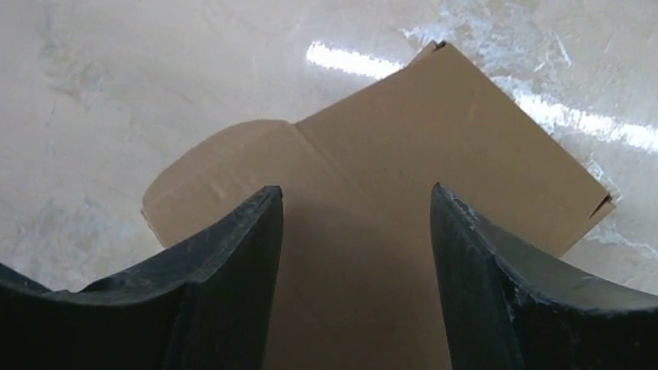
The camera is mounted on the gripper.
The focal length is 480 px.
(1) Give the straight-line distance between the box @ <358, 352> and the tool tip. (in millimeters) Leave out the unit.
Solution: 47
